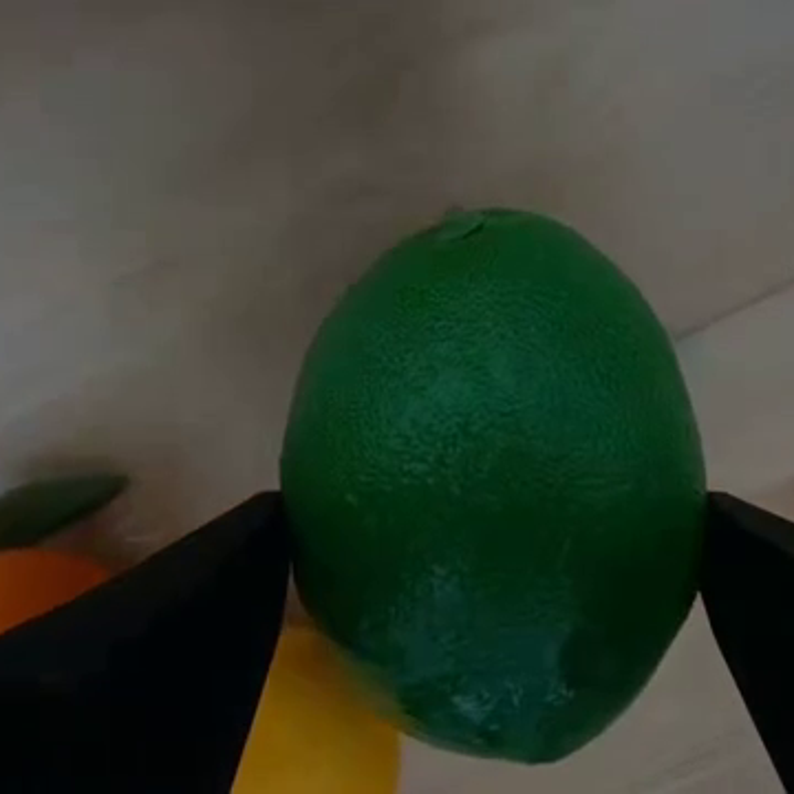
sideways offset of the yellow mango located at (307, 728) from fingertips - 3.3 centimeters left
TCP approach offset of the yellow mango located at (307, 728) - 0.8 centimeters
